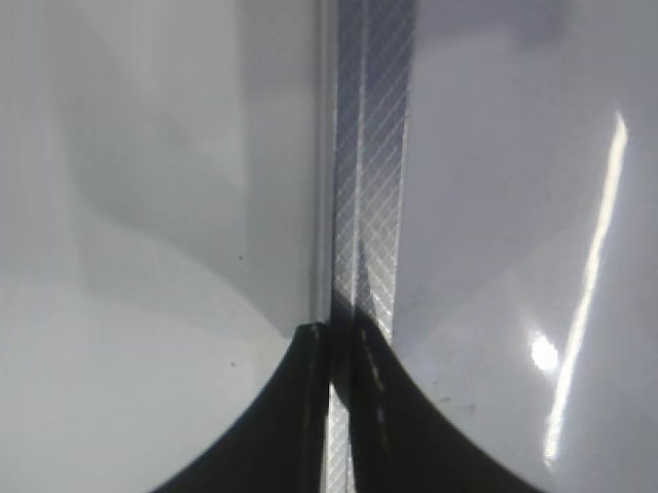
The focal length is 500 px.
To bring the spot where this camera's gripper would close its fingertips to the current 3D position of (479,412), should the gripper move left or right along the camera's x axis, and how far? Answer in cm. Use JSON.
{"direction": "right", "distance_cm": 4.0}

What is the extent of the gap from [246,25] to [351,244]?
0.171ft

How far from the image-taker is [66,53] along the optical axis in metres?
0.097

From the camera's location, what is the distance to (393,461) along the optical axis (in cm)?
6.7

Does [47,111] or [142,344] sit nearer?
[47,111]

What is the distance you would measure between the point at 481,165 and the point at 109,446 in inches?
4.59

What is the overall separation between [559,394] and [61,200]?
14.2 centimetres

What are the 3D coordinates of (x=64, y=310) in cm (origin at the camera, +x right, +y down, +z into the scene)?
(-6.0, 1.8, 11.5)

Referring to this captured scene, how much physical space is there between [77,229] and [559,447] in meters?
0.150

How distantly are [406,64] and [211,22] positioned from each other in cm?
4.0

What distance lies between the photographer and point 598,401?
15.4 centimetres

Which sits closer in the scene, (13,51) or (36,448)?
(13,51)

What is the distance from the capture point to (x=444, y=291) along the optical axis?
128mm

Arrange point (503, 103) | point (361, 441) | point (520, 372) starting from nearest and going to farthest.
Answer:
point (361, 441) → point (503, 103) → point (520, 372)

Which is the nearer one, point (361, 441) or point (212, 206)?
point (361, 441)

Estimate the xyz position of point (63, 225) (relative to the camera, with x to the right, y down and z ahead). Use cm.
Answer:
(-5.6, -0.1, 10.8)

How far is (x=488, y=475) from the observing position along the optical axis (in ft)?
0.211

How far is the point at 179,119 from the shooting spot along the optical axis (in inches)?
4.16

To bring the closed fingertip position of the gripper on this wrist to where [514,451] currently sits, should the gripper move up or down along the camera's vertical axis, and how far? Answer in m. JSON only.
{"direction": "down", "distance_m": 0.031}

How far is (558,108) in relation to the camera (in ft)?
0.382

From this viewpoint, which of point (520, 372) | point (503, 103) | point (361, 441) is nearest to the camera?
point (361, 441)

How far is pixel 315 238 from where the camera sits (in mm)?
121

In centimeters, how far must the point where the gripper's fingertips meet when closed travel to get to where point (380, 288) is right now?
2.4

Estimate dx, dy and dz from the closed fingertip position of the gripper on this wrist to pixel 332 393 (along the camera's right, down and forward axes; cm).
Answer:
(-0.2, 0.6, 0.9)

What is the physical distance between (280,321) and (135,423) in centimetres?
4.5

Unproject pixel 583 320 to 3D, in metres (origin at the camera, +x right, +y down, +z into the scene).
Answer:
(0.070, 0.025, 0.141)

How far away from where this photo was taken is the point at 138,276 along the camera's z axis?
0.116m
